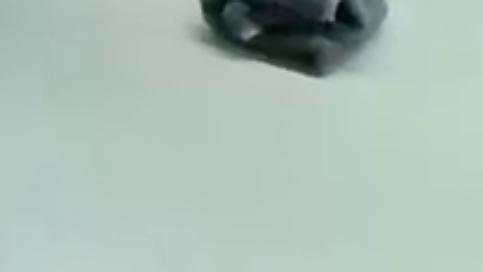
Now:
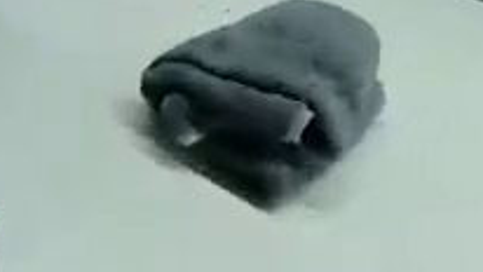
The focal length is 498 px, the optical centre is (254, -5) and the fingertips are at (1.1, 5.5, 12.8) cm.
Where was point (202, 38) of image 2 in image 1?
out of view
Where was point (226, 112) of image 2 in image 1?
[275, 8]
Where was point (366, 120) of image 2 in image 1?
[379, 17]
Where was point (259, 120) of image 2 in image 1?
[301, 10]
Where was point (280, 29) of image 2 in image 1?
out of view
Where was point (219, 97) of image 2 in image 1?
out of view
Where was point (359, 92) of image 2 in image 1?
out of view
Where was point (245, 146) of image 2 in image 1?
[292, 31]
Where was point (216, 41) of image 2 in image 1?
out of view
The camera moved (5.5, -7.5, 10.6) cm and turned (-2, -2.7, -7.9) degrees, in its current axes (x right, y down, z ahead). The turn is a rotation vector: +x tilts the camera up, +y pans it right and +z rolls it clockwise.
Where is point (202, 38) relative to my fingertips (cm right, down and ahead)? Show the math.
Match in image 1: out of view, so can't triangulate
Estimated depth ~ 37.3 cm
Right of the camera = (x - centre x) * depth / focal length = (202 - 254) * 37.3 / 498 = -3.9 cm
Down from the camera = (y - centre y) * depth / focal length = (38 - (-5)) * 37.3 / 498 = 3.2 cm
From the fingertips = (right, down, depth) - fingertips = (-3.9, 3.2, 37.3) - (1.1, 5.5, 12.8) = (-5.0, -2.3, 24.5) cm
If I closed now, would that point be between the fingertips? no
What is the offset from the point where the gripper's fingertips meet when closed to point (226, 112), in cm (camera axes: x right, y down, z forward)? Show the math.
Match in image 1: (275, 8)
Lens distortion: small
Without the rotation = (275, 8) rotated by (2, 2.7, 7.9) degrees = (298, -5)
Disparity in y = -5 - 112 = -117 px
Pixels from centre = -5 - (-5) = 0 px
Depth = (focal length * move down - pixels from centre * move ahead) / disparity = (498 * (-7.5) - 0 * 10.6) / (-117) = (-3735 - 0) / (-117) = -3735 / (-117) = 31.9 cm
Right of the camera ~ -1.8 cm
Down from the camera ~ 7.7 cm
From the fingertips = (right, down, depth) - fingertips = (-1.8, 7.7, 31.9) - (1.1, 5.5, 12.8) = (-2.9, 2.2, 19.1) cm
If I closed now, would that point be between the fingertips? no
